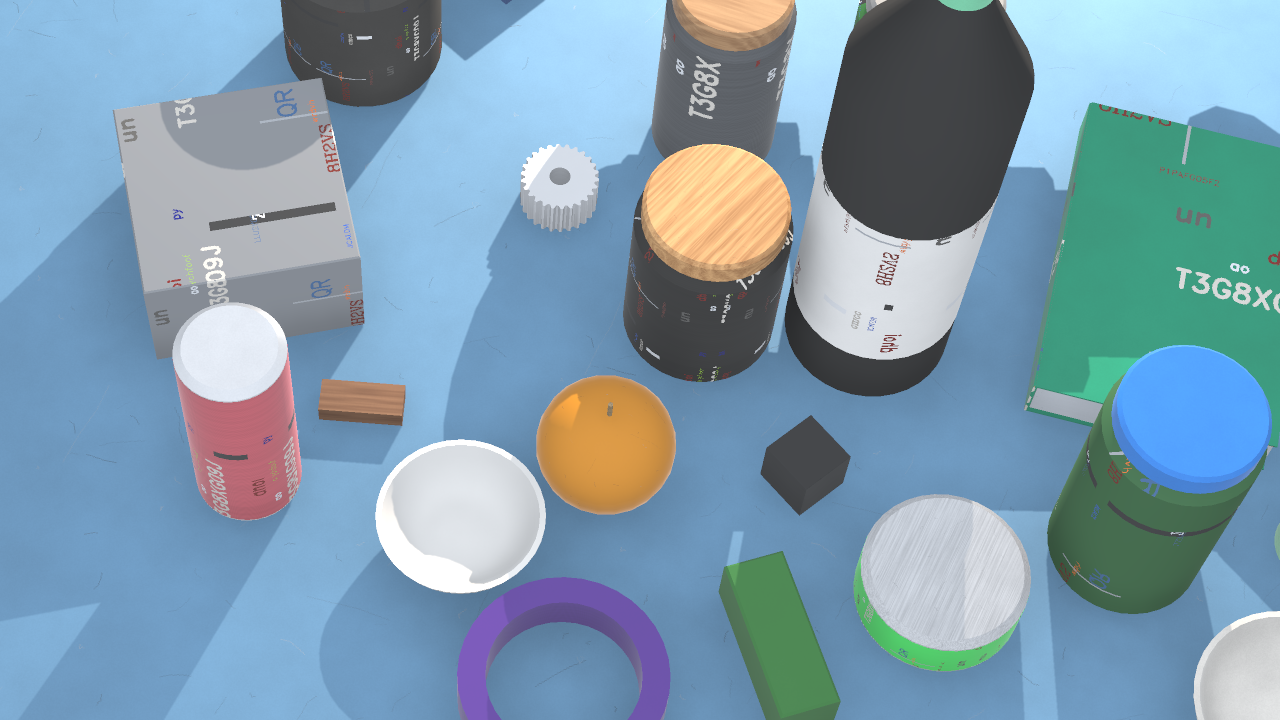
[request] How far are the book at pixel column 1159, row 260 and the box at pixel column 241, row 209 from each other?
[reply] ~49 centimetres
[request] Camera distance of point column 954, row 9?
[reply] ~108 centimetres
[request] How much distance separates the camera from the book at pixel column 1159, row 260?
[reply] ~135 centimetres
